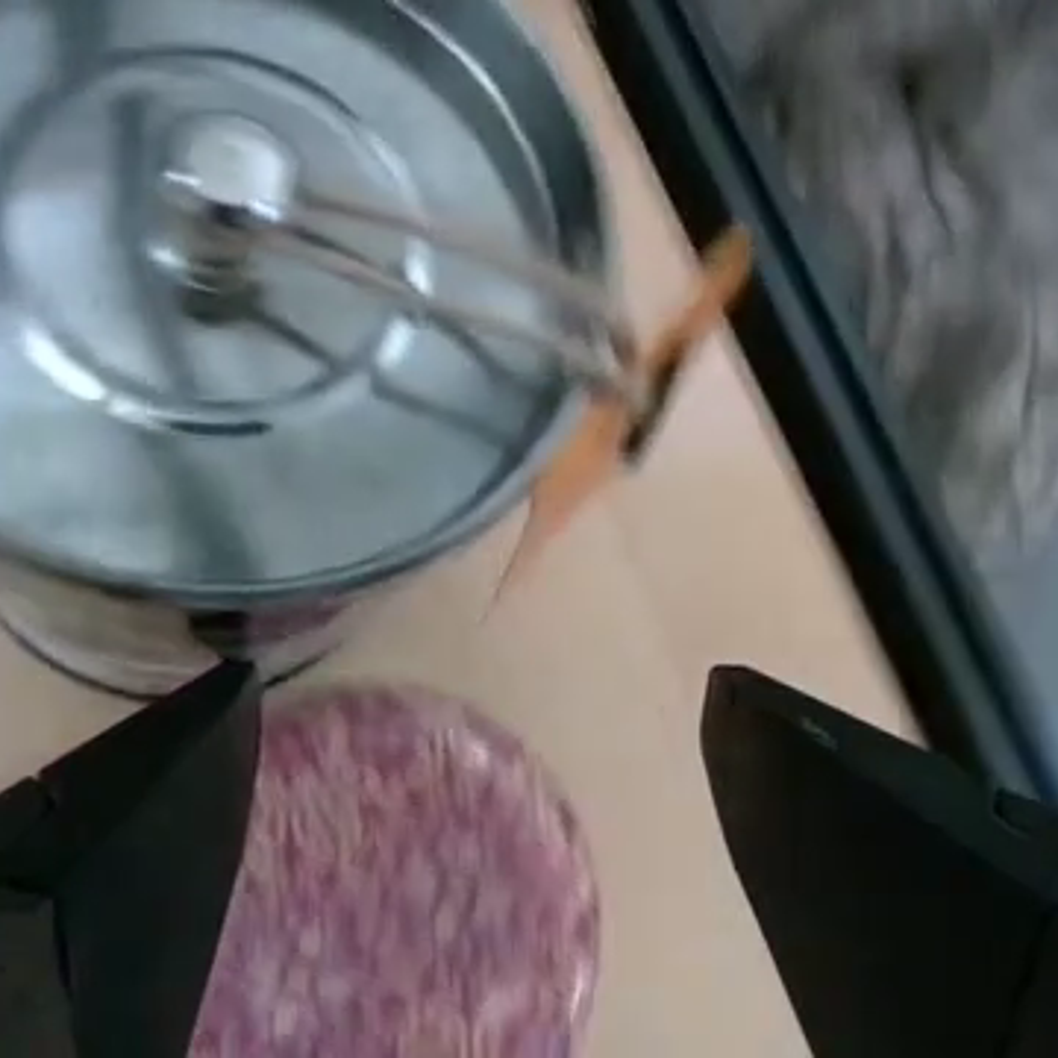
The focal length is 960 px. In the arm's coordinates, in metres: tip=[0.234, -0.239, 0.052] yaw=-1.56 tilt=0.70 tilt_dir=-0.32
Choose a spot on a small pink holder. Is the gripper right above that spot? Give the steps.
Small pink holder: at (398, 880)
Going straight down, the gripper lands at: (416, 730)
Gap right in the image ≈ -0.002 m
Gap up in the image ≈ -0.020 m
Image right, in the arm's axes = (cos(yaw), sin(yaw)) = (cos(-1.56), sin(-1.56)) = (0.011, -1.000)
Image up, in the arm's axes = (-sin(yaw), cos(yaw)) = (1.000, 0.011)
Move = gap right × image right + gap up × image up = -0.002 × (0.011, -1.000) + (-0.020) × (1.000, 0.011) = (-0.020, 0.002) m
Goal = tip + move = (0.234, -0.239) + (-0.020, 0.002) = (0.214, -0.237) m
Length of the move = √((-0.020)² + 0.002²) = 0.02010 m
Lined up (within 0.02 m)? 0.02010 ≥ 0.02, so no
